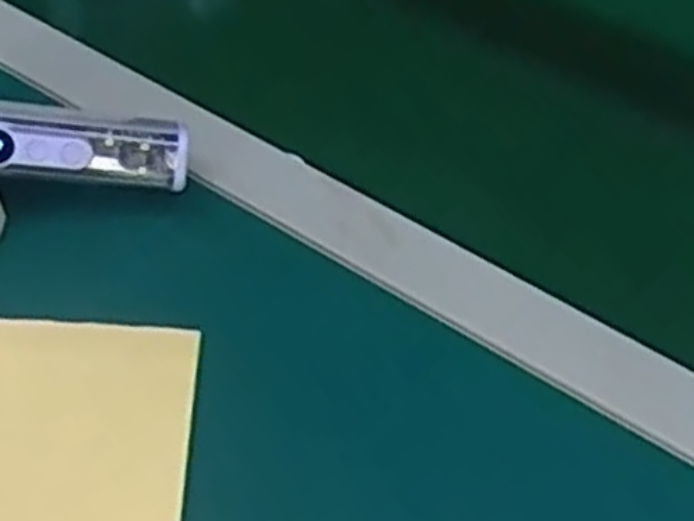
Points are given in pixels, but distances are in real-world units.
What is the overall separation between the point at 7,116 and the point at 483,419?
0.254 metres

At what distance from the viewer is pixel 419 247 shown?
45.7 cm

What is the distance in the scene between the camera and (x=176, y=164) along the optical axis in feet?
1.475

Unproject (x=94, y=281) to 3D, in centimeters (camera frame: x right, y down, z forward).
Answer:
(-11.4, 0.9, 44.0)

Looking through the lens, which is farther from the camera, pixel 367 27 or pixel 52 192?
pixel 367 27

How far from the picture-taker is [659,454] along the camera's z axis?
1.349 ft

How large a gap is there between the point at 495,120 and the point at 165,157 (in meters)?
0.481

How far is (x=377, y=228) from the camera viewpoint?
46.1 centimetres

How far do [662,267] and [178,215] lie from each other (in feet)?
2.031

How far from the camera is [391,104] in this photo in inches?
32.89

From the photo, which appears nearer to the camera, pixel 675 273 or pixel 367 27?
pixel 367 27

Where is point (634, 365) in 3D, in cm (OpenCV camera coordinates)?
(12.3, 4.4, 42.9)

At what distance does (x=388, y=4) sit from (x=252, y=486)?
1.515ft

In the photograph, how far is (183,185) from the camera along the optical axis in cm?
45.7

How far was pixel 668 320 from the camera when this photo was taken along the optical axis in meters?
0.974

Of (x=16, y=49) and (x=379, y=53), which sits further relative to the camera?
(x=379, y=53)

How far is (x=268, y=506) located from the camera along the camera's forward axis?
427 millimetres

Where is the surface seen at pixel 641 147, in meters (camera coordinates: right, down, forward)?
(0.267, -0.103, 0.893)

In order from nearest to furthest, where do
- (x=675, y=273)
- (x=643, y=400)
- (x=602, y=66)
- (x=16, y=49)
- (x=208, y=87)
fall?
(x=643, y=400)
(x=16, y=49)
(x=208, y=87)
(x=602, y=66)
(x=675, y=273)

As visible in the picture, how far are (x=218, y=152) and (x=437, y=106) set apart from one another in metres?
0.407

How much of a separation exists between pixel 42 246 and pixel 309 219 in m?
0.122

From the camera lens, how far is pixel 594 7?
0.825m

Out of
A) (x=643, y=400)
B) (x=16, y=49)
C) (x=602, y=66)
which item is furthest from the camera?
(x=602, y=66)
